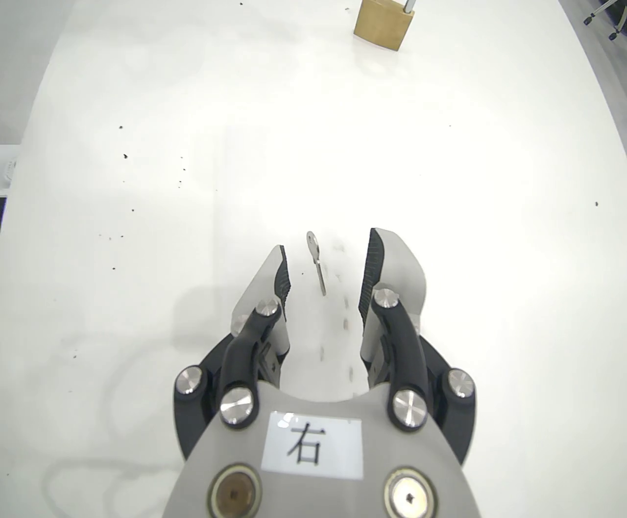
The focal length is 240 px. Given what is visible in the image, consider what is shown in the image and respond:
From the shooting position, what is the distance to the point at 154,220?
0.495ft

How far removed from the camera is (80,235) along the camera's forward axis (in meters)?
0.14

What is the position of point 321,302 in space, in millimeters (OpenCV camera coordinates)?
(6, 36, 148)

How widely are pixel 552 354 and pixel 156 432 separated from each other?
0.27 metres

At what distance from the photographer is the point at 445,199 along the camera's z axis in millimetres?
171

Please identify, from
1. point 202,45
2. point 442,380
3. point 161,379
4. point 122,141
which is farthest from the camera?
point 202,45

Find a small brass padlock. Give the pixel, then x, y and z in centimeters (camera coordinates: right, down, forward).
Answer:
(383, 23), at (6.1, -18.5, 18.8)

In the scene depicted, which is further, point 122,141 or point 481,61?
point 481,61

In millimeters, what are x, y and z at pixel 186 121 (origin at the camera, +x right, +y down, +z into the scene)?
(-90, -89, 167)

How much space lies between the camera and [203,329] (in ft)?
0.46

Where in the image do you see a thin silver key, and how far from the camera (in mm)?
(315, 262), 153 mm

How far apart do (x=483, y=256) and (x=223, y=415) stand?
18.5 cm

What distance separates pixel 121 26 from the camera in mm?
183

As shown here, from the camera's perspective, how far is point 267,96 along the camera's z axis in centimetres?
17.6

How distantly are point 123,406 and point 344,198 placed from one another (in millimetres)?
187

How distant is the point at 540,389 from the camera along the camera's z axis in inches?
5.84

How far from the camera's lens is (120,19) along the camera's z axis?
18.5 cm

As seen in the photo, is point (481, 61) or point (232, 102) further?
point (481, 61)

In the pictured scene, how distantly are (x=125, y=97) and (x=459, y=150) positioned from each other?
261mm
